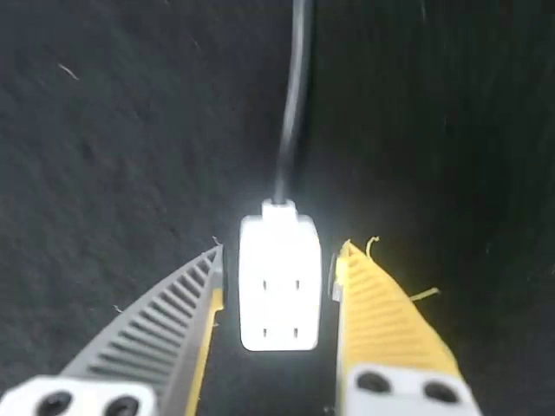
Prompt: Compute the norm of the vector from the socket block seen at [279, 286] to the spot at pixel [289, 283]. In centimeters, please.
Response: 0.3 centimeters.

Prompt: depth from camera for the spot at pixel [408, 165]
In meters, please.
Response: 0.150 meters.

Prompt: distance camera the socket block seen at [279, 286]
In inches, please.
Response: 5.2 inches.

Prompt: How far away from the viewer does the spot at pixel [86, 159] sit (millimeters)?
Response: 142 millimeters.

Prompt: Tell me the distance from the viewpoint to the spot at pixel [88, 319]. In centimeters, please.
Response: 16.9 centimeters.

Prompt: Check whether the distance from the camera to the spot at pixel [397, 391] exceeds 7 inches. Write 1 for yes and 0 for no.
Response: 0

